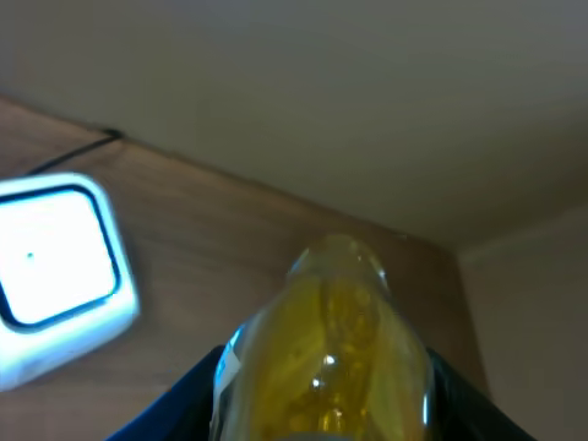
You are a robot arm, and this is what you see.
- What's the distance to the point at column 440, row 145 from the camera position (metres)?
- 0.462 metres
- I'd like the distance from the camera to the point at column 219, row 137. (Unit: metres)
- 0.431 metres
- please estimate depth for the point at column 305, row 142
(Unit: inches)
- 17.6 inches
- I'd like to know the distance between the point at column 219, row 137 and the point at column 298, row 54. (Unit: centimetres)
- 13.7 centimetres
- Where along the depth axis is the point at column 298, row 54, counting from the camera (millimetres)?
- 335 millimetres
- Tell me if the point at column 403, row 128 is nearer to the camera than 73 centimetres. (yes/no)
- yes
